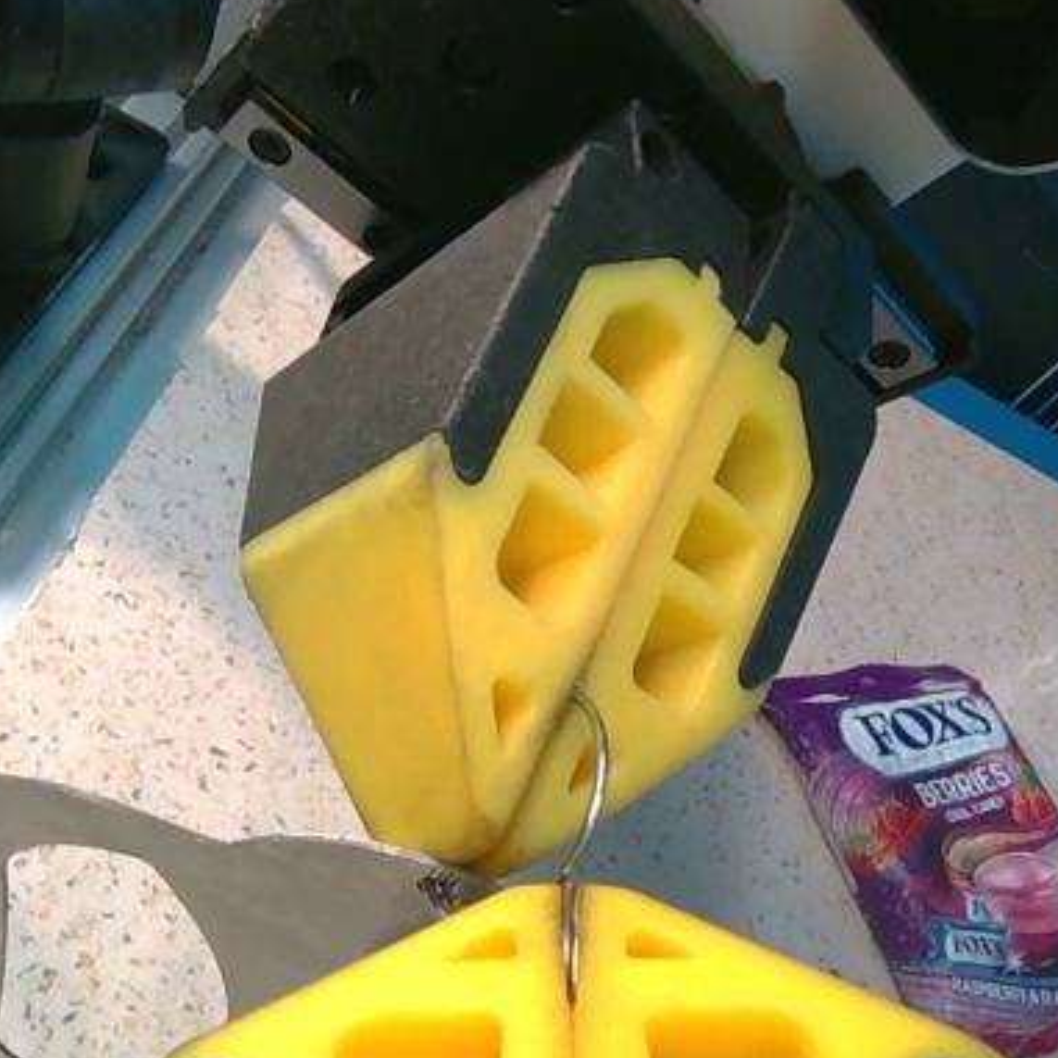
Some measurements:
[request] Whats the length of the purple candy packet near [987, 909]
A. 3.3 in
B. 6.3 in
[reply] B. 6.3 in
